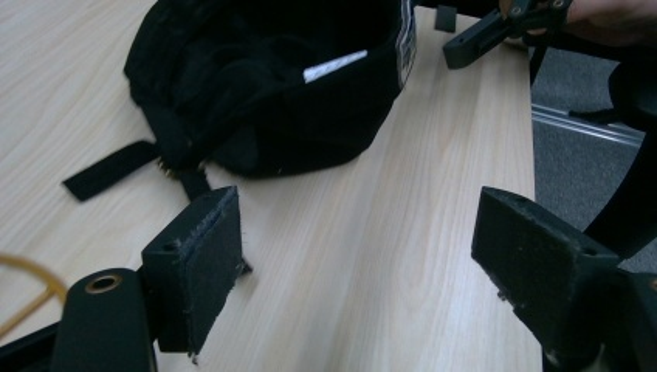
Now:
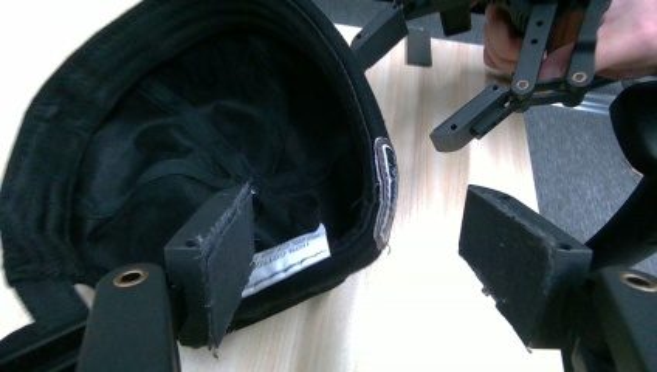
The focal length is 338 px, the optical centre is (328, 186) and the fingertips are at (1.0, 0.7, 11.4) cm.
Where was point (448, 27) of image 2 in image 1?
out of view
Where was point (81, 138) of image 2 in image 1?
[178, 44]
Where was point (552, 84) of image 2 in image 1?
[540, 13]
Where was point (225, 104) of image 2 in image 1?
[285, 37]
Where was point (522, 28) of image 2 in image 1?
out of view
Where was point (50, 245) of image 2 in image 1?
[155, 96]
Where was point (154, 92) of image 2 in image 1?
[233, 19]
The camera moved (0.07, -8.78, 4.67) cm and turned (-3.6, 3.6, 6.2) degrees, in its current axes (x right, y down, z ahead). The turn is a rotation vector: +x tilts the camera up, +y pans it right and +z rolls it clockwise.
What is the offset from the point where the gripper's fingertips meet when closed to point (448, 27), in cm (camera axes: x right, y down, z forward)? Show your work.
Match in image 1: out of view, so can't triangulate
Depth by eye ≈ 21.6 cm
Right of the camera = (x - centre x) · depth / focal length = (448 - 328) · 21.6 / 338 = 7.7 cm
Down from the camera = (y - centre y) · depth / focal length = (27 - 186) · 21.6 / 338 = -10.2 cm
Offset = (right, down, depth) - fingertips = (7.7, -10.2, 21.6) - (1.0, 0.7, 11.4) = (6.7, -10.9, 10.2) cm
Would closing now pinch that exact spot? no
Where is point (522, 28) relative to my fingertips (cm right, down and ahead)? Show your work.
Match in image 1: out of view, so can't triangulate
Depth by eye ≈ 18.3 cm
Right of the camera ≈ 10.7 cm
Down from the camera ≈ -8.6 cm
Offset = (right, down, depth) - fingertips = (10.7, -8.6, 18.3) - (1.0, 0.7, 11.4) = (9.7, -9.3, 6.9) cm
Would closing now pinch that exact spot? no
